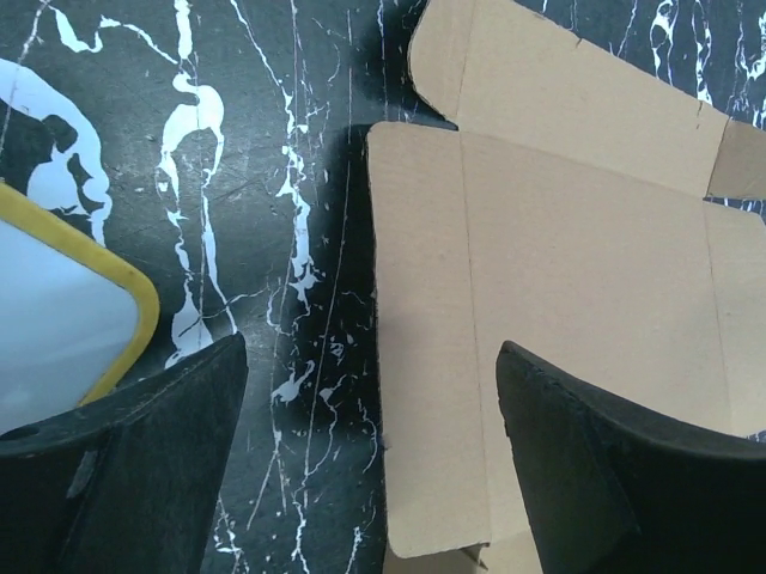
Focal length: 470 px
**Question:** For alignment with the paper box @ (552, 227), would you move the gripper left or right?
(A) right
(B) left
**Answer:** (A) right

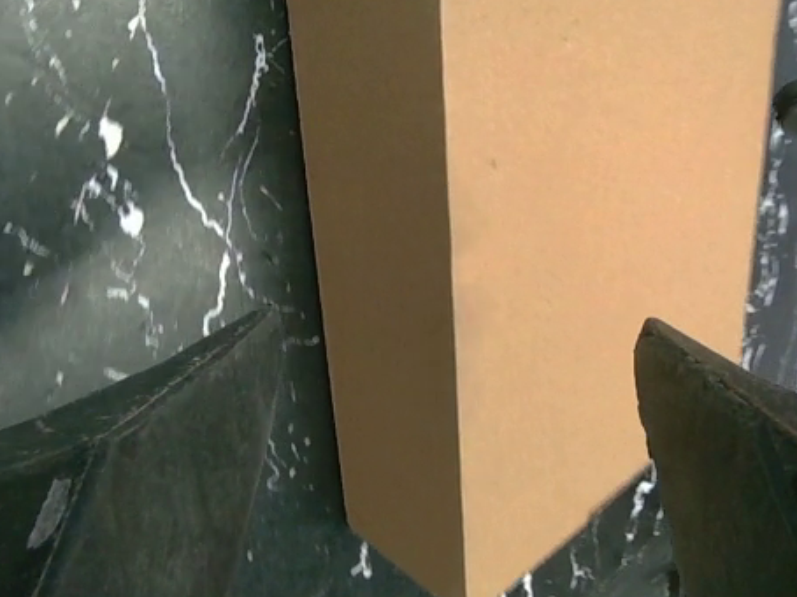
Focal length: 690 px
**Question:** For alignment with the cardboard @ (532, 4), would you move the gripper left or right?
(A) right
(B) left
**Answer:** (A) right

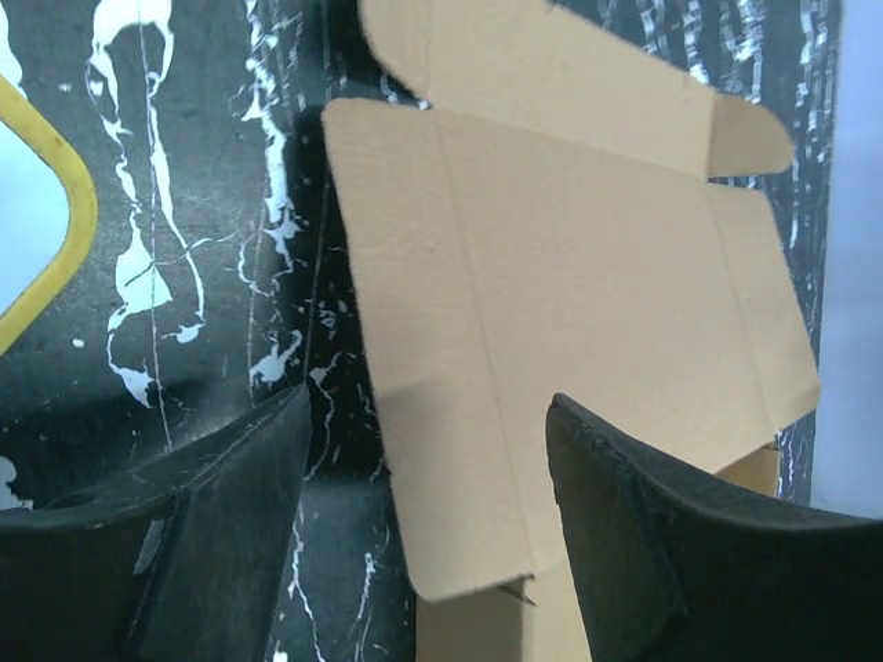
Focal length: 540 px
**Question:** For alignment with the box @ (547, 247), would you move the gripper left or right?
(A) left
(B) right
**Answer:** (B) right

